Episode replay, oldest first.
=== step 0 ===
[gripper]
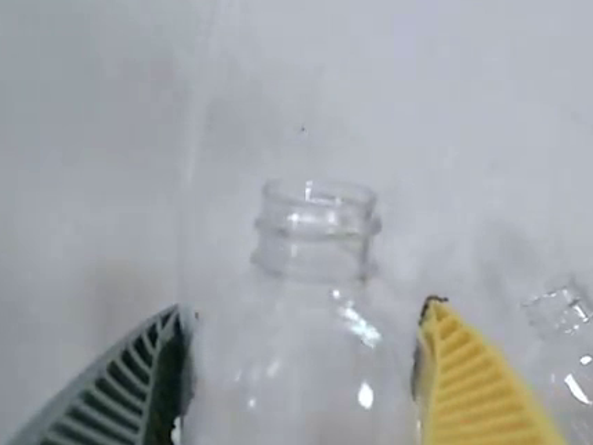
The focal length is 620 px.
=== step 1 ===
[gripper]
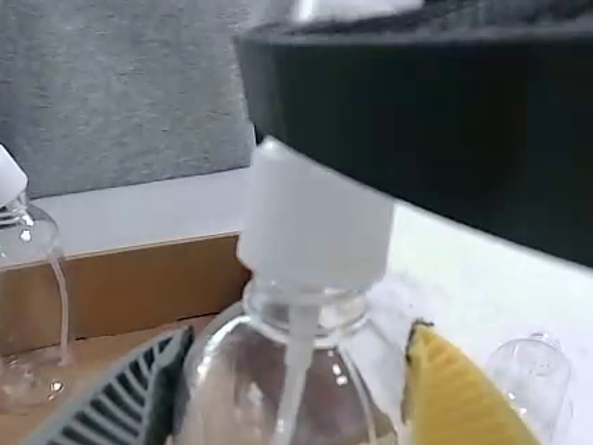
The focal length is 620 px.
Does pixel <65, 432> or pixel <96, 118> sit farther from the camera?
pixel <96, 118>
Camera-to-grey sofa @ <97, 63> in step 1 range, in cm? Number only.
44.3
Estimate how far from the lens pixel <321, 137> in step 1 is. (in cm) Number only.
7.1
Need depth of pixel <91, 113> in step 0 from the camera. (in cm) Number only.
20.7
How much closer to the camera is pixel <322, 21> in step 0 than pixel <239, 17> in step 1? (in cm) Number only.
26.0
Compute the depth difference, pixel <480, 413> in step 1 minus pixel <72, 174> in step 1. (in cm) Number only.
-37.7
